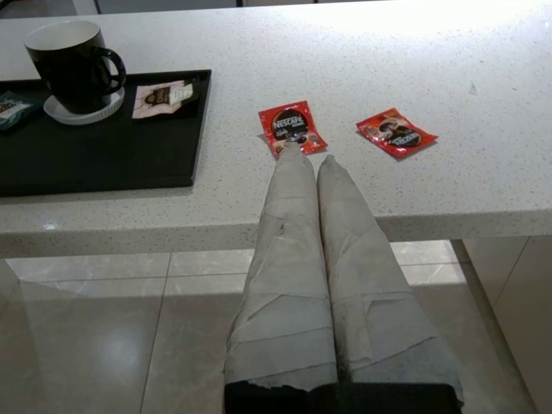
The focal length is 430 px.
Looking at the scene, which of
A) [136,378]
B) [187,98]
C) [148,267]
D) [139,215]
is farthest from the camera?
[148,267]

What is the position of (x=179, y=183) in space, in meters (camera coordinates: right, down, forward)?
(-0.102, -0.025, 0.461)

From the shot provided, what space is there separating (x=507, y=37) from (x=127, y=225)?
67.2cm

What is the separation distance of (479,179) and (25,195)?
490mm

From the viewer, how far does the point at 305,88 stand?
1.994 feet

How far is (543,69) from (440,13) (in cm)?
24.3

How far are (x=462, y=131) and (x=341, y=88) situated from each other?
0.175 metres

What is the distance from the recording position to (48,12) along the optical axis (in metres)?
3.547

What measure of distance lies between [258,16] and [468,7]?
39.9 centimetres

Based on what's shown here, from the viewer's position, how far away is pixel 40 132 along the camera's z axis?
0.550m

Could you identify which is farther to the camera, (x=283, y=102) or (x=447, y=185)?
(x=283, y=102)

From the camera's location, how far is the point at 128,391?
1.182m

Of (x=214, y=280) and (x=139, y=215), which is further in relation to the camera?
(x=214, y=280)

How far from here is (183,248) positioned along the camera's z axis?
443 mm

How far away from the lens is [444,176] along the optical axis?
46.2 cm

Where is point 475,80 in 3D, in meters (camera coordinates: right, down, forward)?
(0.284, -0.179, 0.604)

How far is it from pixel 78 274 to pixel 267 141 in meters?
1.183

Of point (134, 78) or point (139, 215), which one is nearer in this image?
point (139, 215)

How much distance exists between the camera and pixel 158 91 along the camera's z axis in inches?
23.43

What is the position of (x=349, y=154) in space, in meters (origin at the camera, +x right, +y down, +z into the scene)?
(0.086, -0.061, 0.496)

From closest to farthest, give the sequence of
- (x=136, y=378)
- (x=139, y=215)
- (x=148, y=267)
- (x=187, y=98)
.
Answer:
(x=139, y=215) → (x=187, y=98) → (x=136, y=378) → (x=148, y=267)

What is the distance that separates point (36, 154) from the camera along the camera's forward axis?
0.517 meters

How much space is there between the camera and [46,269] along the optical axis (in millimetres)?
1478
